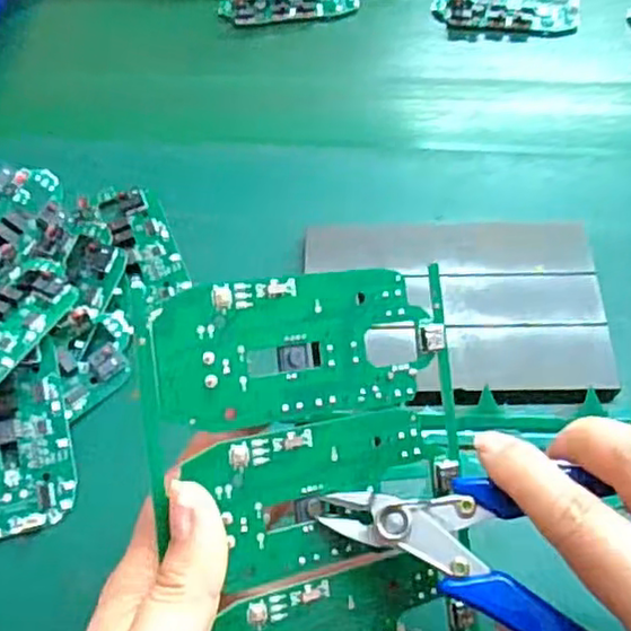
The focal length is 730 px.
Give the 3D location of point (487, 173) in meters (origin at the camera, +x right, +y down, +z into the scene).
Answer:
(0.100, -0.083, 0.421)

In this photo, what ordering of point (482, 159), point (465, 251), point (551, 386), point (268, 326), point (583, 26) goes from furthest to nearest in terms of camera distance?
point (583, 26) → point (482, 159) → point (465, 251) → point (551, 386) → point (268, 326)

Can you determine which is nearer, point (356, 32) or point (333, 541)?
point (333, 541)

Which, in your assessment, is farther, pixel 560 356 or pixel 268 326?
pixel 560 356

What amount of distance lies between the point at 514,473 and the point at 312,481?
6.3 cm

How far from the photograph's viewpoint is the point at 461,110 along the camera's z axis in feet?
1.48

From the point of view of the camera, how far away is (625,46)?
1.571ft

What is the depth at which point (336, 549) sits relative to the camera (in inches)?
9.29

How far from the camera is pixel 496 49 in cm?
48.1

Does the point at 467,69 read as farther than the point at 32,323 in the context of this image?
Yes

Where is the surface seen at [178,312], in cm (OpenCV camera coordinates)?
(-4.0, -0.1, 21.5)

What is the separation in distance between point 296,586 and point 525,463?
0.08 metres

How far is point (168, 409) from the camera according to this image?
8.42 inches

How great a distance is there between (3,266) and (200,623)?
0.23 metres

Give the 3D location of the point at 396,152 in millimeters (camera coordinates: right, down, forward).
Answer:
(49, -98, 438)

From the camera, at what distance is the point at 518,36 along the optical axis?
0.48 meters

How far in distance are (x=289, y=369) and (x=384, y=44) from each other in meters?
0.33

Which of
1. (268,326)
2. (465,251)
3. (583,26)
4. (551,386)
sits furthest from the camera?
(583,26)

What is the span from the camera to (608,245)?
15.16 inches

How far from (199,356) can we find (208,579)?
0.206ft

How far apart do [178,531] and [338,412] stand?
0.209 ft

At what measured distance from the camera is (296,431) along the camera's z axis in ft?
0.76

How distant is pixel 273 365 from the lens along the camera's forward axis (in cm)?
22.9
